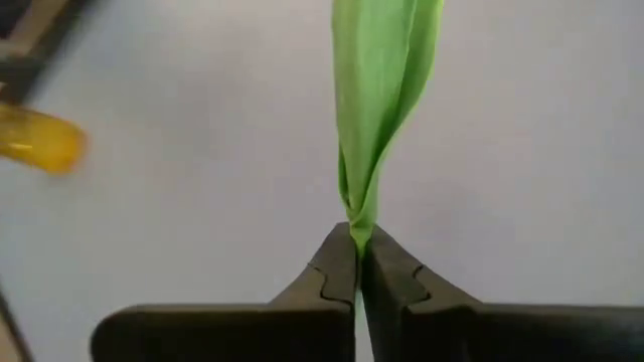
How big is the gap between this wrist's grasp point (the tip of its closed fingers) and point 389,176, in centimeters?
14.7

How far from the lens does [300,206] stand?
27.1 cm

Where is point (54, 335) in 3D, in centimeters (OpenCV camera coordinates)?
(-28.8, 16.1, 33.9)

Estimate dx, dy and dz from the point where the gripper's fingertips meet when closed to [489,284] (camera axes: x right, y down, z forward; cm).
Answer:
(9.4, 4.6, 9.6)

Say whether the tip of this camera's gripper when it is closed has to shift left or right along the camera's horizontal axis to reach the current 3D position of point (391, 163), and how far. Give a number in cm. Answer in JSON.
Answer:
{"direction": "right", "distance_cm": 4.0}

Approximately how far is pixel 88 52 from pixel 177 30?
17.3 cm

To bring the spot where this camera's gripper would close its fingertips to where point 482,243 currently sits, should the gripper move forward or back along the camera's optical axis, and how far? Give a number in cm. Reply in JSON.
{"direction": "forward", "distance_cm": 10.3}

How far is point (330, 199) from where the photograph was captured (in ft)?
0.861

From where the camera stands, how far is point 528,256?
0.659ft

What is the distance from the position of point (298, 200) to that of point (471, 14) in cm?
20.7

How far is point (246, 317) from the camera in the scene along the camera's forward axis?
3.4 centimetres

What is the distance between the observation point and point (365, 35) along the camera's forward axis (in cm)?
8.4

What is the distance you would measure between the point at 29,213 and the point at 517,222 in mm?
546

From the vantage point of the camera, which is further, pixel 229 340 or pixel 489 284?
pixel 489 284

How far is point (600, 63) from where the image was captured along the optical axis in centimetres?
21.5

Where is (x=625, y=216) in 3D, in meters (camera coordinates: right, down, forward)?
(0.176, 0.020, 0.188)

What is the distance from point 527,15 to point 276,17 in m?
0.234

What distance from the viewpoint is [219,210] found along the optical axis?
0.988ft

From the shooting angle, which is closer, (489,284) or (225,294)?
(489,284)

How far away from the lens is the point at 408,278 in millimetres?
67

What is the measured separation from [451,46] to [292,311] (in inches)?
10.86

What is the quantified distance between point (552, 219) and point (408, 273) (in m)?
0.181

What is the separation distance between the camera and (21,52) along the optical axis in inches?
18.11

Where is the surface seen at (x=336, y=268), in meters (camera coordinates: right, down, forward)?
(0.002, 0.019, 0.071)

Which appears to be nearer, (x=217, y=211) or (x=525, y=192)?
(x=525, y=192)

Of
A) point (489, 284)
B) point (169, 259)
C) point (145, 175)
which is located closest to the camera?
point (489, 284)

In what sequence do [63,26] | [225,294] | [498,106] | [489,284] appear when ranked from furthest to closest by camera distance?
[63,26]
[225,294]
[498,106]
[489,284]
